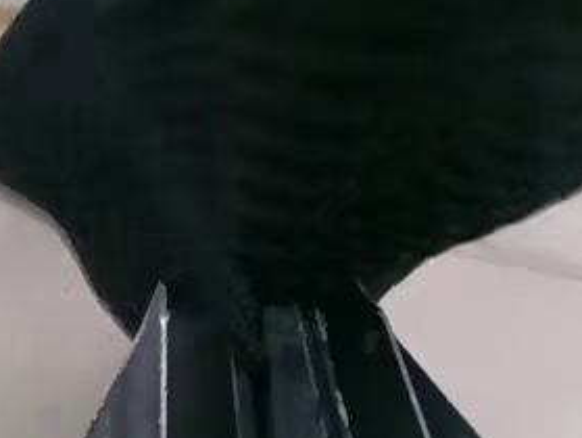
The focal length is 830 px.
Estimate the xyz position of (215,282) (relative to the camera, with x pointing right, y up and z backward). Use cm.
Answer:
(-0.7, -0.6, -7.8)

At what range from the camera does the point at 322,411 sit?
67mm

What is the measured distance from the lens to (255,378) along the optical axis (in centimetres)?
7.0

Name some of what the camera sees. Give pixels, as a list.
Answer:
- black drawstring pouch (409,15)

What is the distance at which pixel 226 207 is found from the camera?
0.078 m

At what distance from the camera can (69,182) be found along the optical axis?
103 millimetres

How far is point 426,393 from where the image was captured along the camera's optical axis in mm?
69

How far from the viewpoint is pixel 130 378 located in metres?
0.068

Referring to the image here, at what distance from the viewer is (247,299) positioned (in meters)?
0.077

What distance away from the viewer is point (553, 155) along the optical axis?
7.4 centimetres
